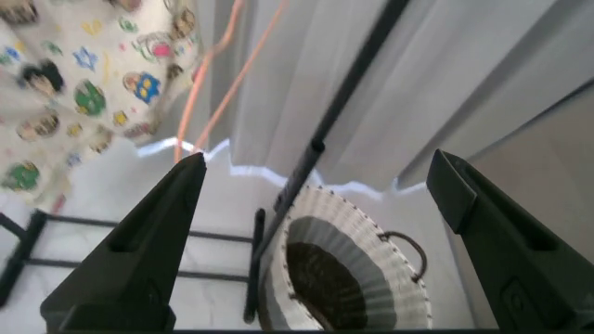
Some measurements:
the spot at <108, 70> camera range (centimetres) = 41.9
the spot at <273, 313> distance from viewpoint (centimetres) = 81.3
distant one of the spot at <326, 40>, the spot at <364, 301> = spot at <364, 301>
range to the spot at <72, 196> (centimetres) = 103.4
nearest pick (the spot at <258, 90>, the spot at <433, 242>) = spot at <258, 90>
